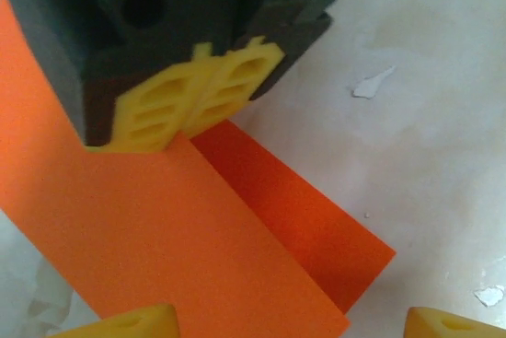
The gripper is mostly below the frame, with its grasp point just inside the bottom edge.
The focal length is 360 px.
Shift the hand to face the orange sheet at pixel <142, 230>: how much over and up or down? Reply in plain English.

About 4.7 cm to the left and 1.1 cm up.

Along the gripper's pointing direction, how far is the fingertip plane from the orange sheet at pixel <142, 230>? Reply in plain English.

About 2.8 cm.

